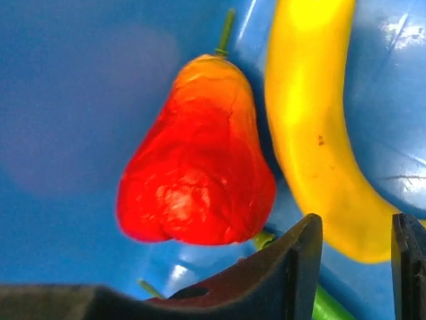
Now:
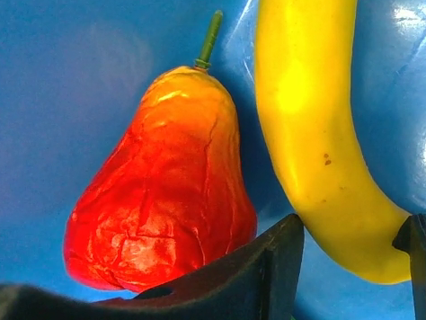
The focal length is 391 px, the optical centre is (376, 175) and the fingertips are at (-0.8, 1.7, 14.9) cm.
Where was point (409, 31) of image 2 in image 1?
[394, 14]
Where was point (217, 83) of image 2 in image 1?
[235, 66]
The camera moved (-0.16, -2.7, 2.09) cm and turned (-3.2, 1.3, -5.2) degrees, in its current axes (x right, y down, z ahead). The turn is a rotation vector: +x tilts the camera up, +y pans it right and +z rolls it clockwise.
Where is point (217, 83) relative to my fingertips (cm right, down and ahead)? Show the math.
Same point in image 1: (235, 66)
Lens distortion: small
Corrected for the turn = (235, 66) rotated by (3.2, -1.3, 5.2) degrees = (234, 28)
Shift in y = 28 - 83 = -55 px
Pixels from centre = 28 - 175 = -147 px
Depth = (focal length · move down - pixels from centre · move ahead) / shift = (391 · (-2.7) - (-147) · 2.09) / (-55) = (-1055.7 - (-307.23)) / (-55) = -748.47 / (-55) = 13.6 cm
Right of the camera = (x - centre x) · depth / focal length = (217 - 376) · 13.6 / 391 = -5.5 cm
Down from the camera = (y - centre y) · depth / focal length = (83 - 175) · 13.6 / 391 = -3.2 cm
From the fingertips = (right, down, depth) - fingertips = (-5.5, -3.2, 13.6) - (-0.8, 1.7, 14.9) = (-4.7, -4.9, -1.3) cm
Would closing now pinch that exact spot? no
